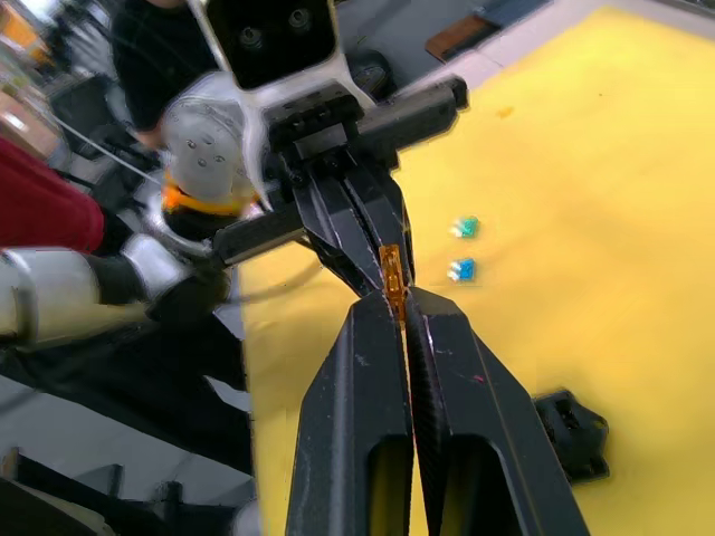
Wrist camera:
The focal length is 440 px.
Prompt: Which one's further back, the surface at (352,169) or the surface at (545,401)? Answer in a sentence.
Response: Given the surface at (352,169) and the surface at (545,401), the farther one from the lens is the surface at (545,401).

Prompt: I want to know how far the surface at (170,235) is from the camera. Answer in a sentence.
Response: The range from the camera to the surface at (170,235) is 0.312 m.

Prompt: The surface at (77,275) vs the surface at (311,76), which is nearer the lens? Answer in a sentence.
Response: The nearer to the camera, of the surface at (77,275) and the surface at (311,76), is the surface at (311,76).

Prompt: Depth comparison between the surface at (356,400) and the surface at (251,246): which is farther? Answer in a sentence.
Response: As for the surface at (356,400) and the surface at (251,246), the farther away is the surface at (251,246).

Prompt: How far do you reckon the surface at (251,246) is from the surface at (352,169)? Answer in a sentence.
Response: The distance separating the surface at (251,246) and the surface at (352,169) is roughly 0.048 m.

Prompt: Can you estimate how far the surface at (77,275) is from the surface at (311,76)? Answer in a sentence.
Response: The segment joining the surface at (311,76) and the surface at (77,275) has a length of 0.238 m.

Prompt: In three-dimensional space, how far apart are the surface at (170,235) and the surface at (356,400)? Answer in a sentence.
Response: The surface at (170,235) and the surface at (356,400) sit about 0.288 m from each other.

